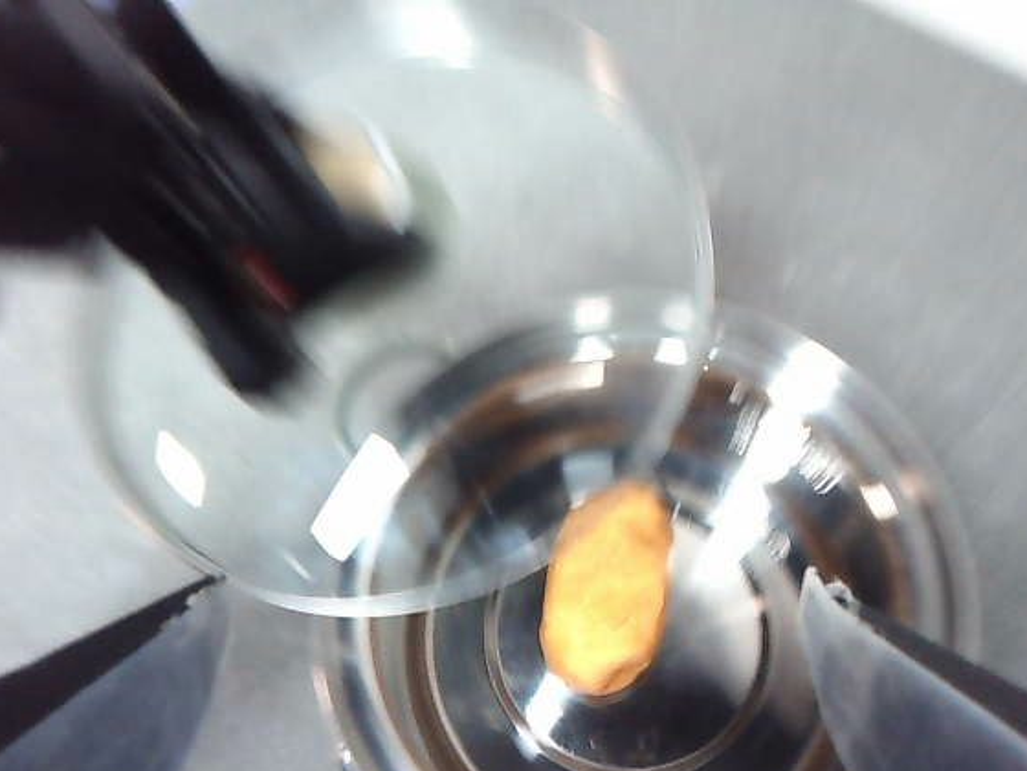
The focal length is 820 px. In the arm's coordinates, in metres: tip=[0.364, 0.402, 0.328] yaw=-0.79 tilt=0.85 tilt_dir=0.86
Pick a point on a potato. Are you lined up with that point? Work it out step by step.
Potato: at (609, 584)
Spot straight below the gripper: (570, 763)
Gap right in the image ≈ 0.017 m
Gap up in the image ≈ 0.062 m
Image right, in the arm's axes = (cos(yaw), sin(yaw)) = (cos(-0.79), sin(-0.79)) = (0.704, -0.710)
Image up, in the arm's axes = (-sin(yaw), cos(yaw)) = (0.710, 0.704)
Move = gap right × image right + gap up × image up = 0.017 × (0.704, -0.710) + 0.062 × (0.710, 0.704) = (0.056, 0.032) m
New position = tip + move = (0.364, 0.402) + (0.056, 0.032) = (0.420, 0.434) m
Distance to move = √(0.056² + 0.032²) = 0.064 m
Lined up (within 0.02 m)? 0.064 ≥ 0.02, so no
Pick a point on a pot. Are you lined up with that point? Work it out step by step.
Pot: at (895, 524)
Spot straight below the gripper: (570, 763)
Gap right in the image ≈ 0.125 m
Gap up in the image ≈ 0.078 m
Image right, in the arm's axes = (cos(yaw), sin(yaw)) = (cos(-0.79), sin(-0.79)) = (0.704, -0.710)
Image up, in the arm's axes = (-sin(yaw), cos(yaw)) = (0.710, 0.704)
Move = gap right × image right + gap up × image up = 0.125 × (0.704, -0.710) + 0.078 × (0.710, 0.704) = (0.143, -0.034) m
New position = tip + move = (0.364, 0.402) + (0.143, -0.034) = (0.507, 0.368) m
Distance to move = √(0.143² + (-0.034)²) = 0.147 m
Lined up (within 0.02 m)? 0.147 ≥ 0.02, so no
